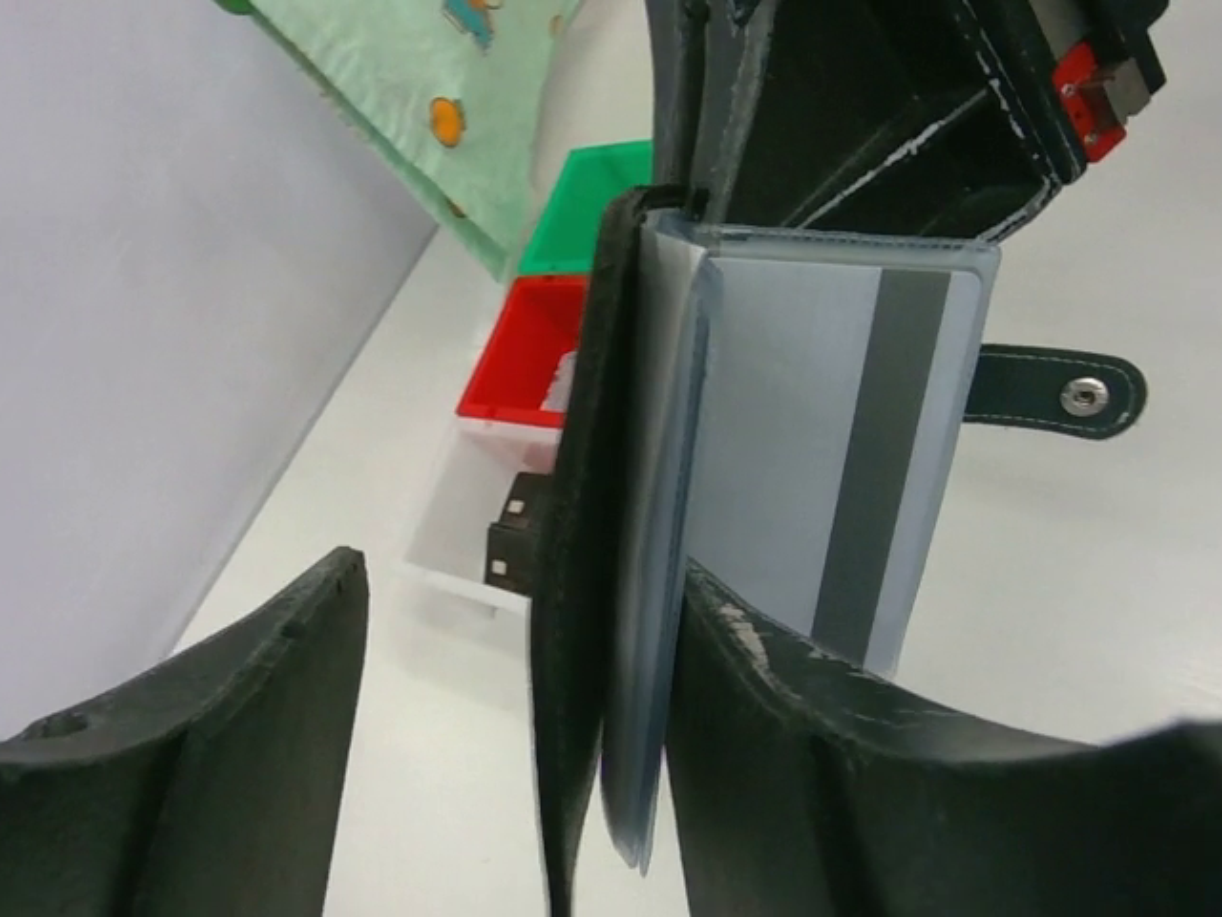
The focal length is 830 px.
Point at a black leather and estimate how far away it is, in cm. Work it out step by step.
Position in the image: (1022, 373)
Opposite edges: (1052, 430), (1063, 350)
Apparent span = √((1063 - 1052)² + (430 - 350)²) = 81 px
True span ≈ 2.0 cm
Distance = focal length · true span / apparent span = 830 · 2.0 / 81 = 20.5 cm
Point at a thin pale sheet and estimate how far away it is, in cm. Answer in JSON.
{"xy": [426, 65], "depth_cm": 57.6}
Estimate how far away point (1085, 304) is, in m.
0.467
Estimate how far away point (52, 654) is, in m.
0.729
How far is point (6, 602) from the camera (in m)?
0.690
